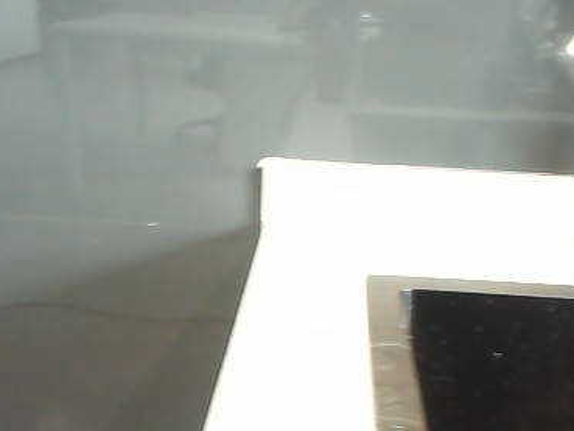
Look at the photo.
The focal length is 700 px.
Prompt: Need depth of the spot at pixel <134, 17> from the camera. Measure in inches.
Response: Close to 23.5 inches.

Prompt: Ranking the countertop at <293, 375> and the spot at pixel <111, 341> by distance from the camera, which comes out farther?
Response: The farther one is the spot at pixel <111, 341>.

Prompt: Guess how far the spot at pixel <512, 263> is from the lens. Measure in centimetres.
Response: I'd estimate 56.8 centimetres.

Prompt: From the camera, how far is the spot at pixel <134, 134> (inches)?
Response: About 24.7 inches from the camera.

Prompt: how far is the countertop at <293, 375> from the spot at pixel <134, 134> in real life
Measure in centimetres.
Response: They're about 32.3 centimetres apart.

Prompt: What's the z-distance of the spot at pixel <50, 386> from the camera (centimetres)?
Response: 71.7 centimetres from the camera.

